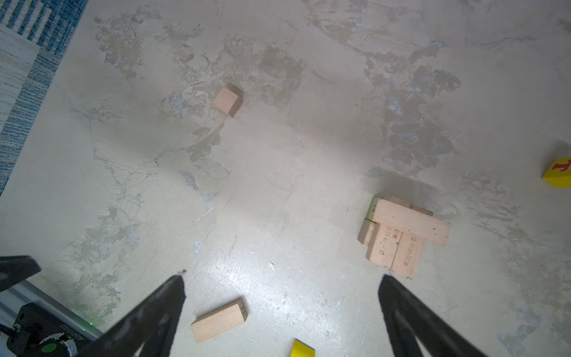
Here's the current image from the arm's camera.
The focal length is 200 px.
Question: How long is the tan plank near (221, 320) at its longest point? No need to be exact. Don't use digits.
Answer: Seventy-nine millimetres.

Question: i need the depth for the tan plank near (221, 320)
No need to be exact. Don't use digits.
Answer: Two hundred seventy-three millimetres.

